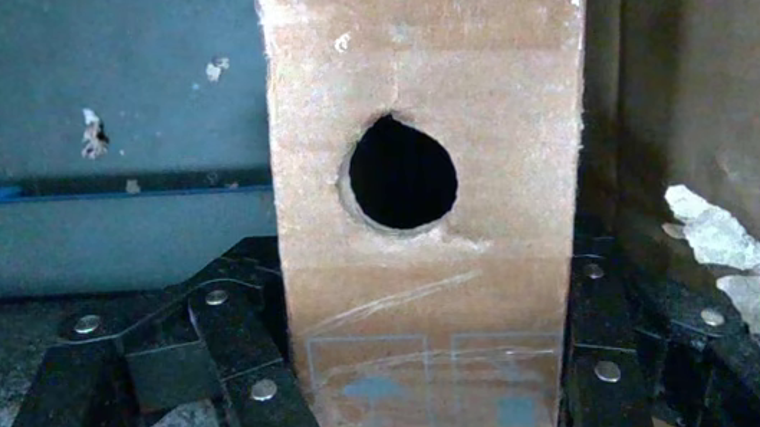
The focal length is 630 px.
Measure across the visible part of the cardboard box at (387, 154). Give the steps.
Actual size: about 4.8 cm
Edges: (272, 154), (576, 154)
Size in pixels = 576 - 272 = 304 px
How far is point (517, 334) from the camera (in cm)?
10.9
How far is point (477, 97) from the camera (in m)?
0.096
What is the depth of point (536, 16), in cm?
9.1
